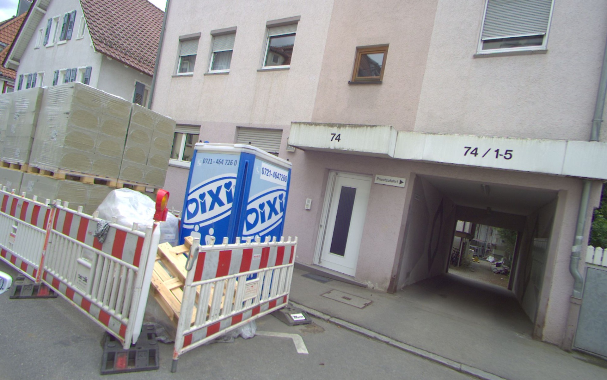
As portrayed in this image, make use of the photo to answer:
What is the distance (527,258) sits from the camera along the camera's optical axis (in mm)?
9564

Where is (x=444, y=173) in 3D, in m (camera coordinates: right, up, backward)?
(2.59, 0.45, -5.79)

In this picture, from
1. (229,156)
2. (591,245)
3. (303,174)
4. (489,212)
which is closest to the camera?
(229,156)

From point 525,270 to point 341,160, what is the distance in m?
6.97

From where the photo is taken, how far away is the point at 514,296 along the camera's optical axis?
419 inches

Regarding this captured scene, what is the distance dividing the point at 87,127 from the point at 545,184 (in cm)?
710

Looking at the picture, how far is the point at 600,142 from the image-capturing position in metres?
4.64

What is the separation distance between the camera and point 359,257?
21.8 ft

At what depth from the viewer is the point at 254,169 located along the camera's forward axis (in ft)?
14.1

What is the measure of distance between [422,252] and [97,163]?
295 inches

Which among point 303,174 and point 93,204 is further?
point 303,174

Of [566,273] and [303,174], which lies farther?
[303,174]

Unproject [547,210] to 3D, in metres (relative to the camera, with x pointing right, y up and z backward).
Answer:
(5.73, -0.28, -7.37)

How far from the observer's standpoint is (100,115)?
4.68 metres

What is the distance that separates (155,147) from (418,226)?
5.87 metres

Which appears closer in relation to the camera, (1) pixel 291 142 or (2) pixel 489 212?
(1) pixel 291 142

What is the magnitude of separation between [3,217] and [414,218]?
24.2ft

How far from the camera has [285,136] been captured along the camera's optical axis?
7780 mm

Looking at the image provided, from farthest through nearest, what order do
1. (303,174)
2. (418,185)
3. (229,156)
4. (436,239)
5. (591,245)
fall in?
(436,239), (303,174), (418,185), (591,245), (229,156)

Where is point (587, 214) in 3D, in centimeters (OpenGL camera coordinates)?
(417, -23, -461)

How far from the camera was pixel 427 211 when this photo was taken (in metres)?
8.14

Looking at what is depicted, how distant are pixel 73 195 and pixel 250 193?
103 inches

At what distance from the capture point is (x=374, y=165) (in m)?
6.49
